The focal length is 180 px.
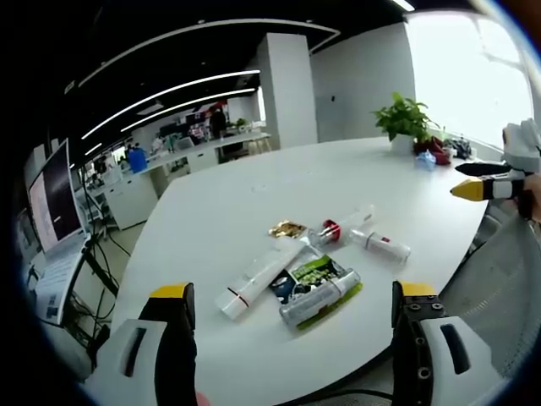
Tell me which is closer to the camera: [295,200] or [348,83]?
[295,200]

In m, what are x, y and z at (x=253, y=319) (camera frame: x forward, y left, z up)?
(0.219, 0.051, -0.161)

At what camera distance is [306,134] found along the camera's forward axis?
2.894 metres

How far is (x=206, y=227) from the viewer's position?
45.4 centimetres

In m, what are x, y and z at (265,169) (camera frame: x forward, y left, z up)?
(0.838, 0.112, 0.184)

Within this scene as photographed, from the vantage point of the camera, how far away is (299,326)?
0.205 meters

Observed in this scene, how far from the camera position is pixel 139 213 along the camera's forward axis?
200.9 centimetres

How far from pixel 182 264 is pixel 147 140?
5705 millimetres

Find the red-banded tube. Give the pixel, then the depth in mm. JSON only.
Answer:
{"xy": [343, 227], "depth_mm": 355}

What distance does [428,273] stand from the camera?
22.7 cm

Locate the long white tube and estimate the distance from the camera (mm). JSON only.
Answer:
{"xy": [260, 275], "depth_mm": 264}

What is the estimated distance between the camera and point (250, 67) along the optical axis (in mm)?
3589

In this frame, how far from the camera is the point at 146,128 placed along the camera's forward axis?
3.667 m

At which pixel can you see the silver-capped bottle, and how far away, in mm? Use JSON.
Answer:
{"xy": [319, 298], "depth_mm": 210}

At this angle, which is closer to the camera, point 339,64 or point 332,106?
point 339,64

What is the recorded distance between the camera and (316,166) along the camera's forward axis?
79.2cm

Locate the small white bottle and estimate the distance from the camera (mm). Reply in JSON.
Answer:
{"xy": [379, 244], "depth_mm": 287}

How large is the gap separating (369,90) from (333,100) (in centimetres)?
88.3

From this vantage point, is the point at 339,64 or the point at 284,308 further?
the point at 339,64

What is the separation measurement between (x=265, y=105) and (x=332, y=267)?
3.195 m

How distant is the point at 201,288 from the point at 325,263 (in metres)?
0.229
